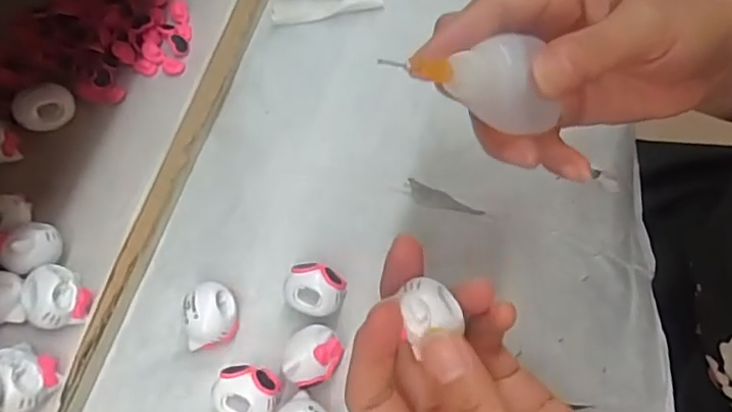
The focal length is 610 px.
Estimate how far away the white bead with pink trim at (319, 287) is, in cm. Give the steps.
Endpoints: (284, 290), (346, 290)
True span ~ 2.7 cm
Span in pixels = 346 - 284 = 62 px
Depth = focal length * true span / span in pixels = 610 * 2.7 / 62 = 26.6 cm
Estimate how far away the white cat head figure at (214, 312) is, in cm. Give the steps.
Endpoints: (211, 281), (211, 348)
True span ~ 2.8 cm
Span in pixels = 348 - 281 = 67 px
Depth = focal length * true span / span in pixels = 610 * 2.8 / 67 = 25.5 cm
